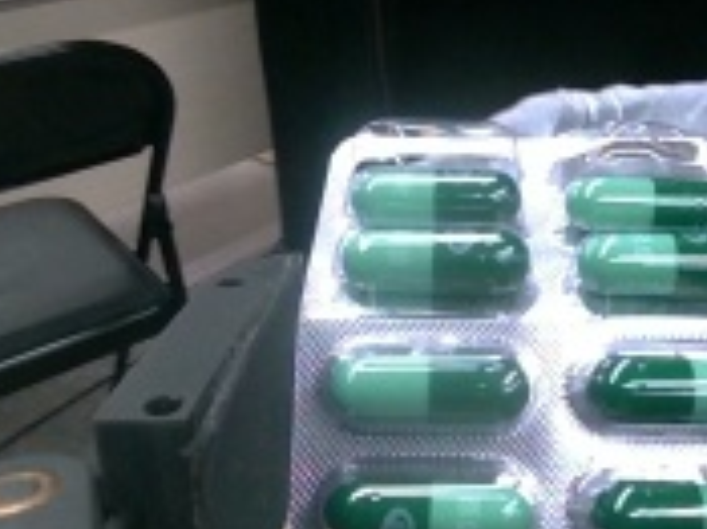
depth check: point <187, 183> beyond point <494, 74>?
Answer: yes
Need depth of point <256, 212> from the camera.
Answer: Somewhere near 2.10 m.
Which of point <373, 438> or point <377, 26> is the shorter distance from the camera?
Answer: Going with point <373, 438>.
